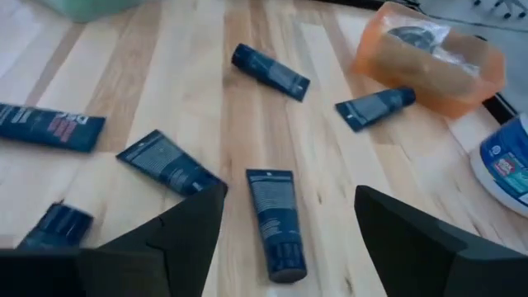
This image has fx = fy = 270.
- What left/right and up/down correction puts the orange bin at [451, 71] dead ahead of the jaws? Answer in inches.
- Right by 8.8 inches, up by 1.2 inches.
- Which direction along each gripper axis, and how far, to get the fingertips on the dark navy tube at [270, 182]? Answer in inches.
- Left by 0.2 inches, down by 2.3 inches, forward by 4.8 inches.
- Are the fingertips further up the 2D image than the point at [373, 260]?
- Yes.
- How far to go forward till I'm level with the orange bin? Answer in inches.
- 9.9 inches.
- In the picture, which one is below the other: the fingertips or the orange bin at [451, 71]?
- The fingertips.
